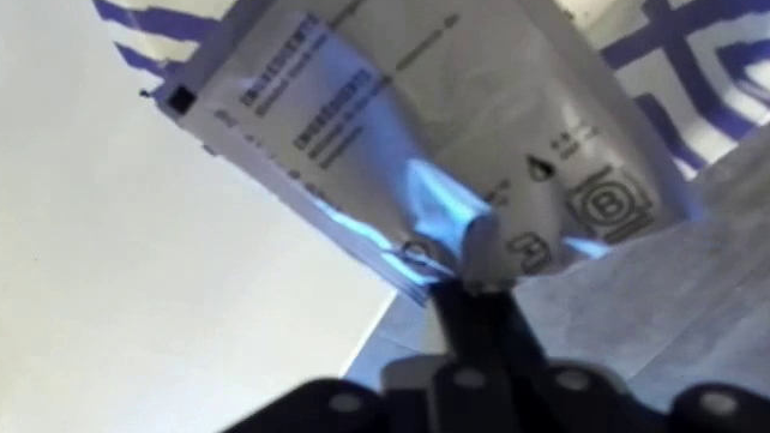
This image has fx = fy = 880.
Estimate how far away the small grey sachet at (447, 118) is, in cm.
15.5
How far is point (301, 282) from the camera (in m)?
0.296
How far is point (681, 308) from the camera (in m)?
1.431
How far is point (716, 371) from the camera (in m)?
1.509
